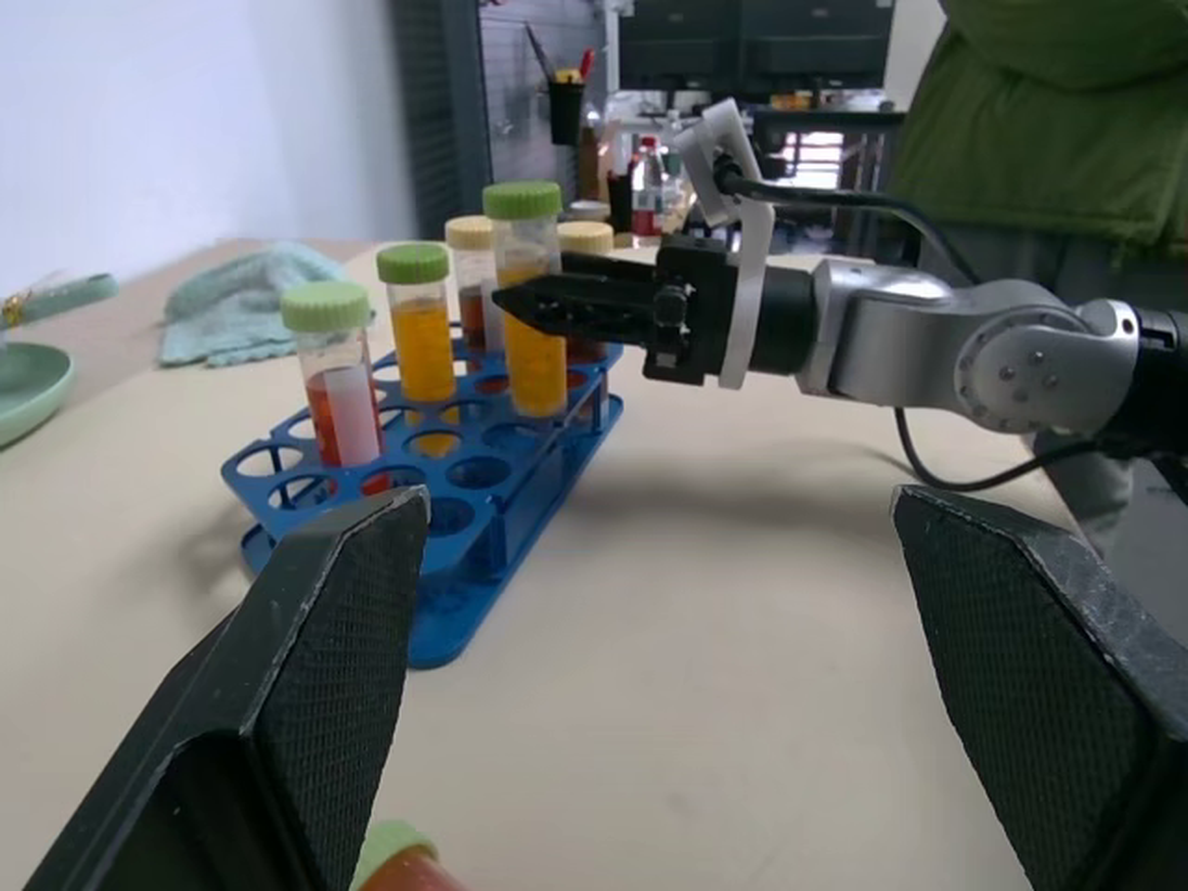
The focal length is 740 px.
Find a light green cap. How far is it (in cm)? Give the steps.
Pixel: (529, 199)
Endpoints: (483, 203), (561, 196)
Size in the image = √((561 - 483)² + (203 - 196)²) = 78 px
Actual size ≈ 3.4 cm
Distance from the camera = focal length · actual size / size in the image = 740 · 3.4 / 78 = 32.3 cm
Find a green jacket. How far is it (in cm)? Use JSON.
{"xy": [1045, 125], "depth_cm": 86.4}
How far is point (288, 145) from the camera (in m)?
0.969
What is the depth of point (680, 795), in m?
0.222
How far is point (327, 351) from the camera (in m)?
0.290
